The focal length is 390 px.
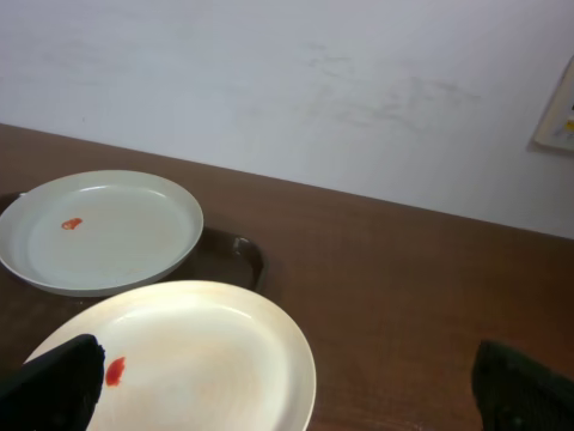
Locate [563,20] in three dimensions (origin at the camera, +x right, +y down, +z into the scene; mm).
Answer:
(364, -255, 504)

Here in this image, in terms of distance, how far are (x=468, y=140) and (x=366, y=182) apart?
0.164 m

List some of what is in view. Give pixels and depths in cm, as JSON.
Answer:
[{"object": "back plate", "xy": [97, 230], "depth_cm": 40.1}]

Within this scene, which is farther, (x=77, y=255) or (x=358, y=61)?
(x=358, y=61)

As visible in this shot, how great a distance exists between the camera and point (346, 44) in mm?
538

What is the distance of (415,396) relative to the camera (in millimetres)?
307

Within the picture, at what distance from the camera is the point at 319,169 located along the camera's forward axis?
24.72 inches

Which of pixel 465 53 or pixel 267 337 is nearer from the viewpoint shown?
pixel 267 337

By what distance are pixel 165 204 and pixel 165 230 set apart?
4.3 centimetres

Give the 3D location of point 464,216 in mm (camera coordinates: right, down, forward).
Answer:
(296, 1, 645)

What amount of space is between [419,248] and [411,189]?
0.142 meters

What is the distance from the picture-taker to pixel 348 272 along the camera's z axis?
442 mm

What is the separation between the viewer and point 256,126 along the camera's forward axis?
602mm

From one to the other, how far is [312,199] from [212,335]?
12.69 inches

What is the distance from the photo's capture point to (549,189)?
2.011 feet

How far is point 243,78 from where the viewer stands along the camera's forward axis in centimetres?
57.1

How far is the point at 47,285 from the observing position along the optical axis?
315mm

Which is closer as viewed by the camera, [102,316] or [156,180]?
[102,316]
